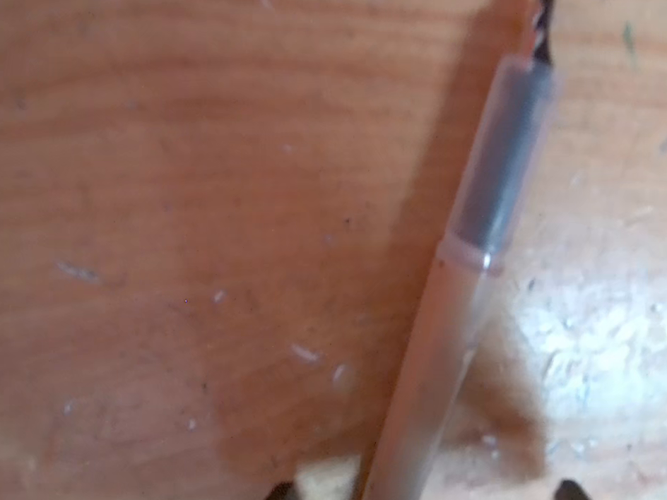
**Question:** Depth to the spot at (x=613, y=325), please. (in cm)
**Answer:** 8.4 cm

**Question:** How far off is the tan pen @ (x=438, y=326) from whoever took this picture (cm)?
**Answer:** 8.3 cm

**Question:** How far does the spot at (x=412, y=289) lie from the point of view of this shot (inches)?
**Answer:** 3.3 in

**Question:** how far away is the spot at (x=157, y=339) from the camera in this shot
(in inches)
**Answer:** 3.6 in

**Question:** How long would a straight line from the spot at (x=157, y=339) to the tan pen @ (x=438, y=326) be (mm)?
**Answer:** 49 mm

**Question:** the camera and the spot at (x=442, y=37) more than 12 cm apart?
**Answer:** No

